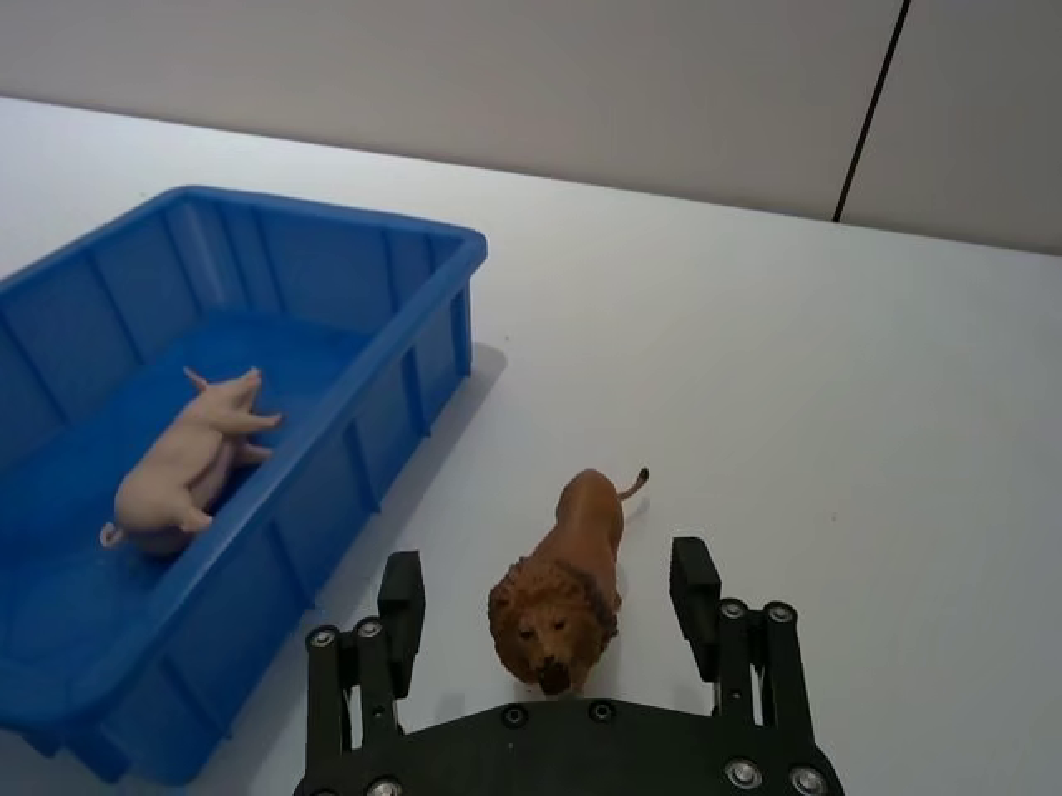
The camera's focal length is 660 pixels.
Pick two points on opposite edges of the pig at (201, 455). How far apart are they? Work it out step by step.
Physical span ≈ 8.9 cm
Endpoints: (148, 552), (251, 368)
Span in the image = √((251 − 148)² + (552 − 368)²) = 211 px
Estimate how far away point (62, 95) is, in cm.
63.1
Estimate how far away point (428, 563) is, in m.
0.250
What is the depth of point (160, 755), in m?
0.175
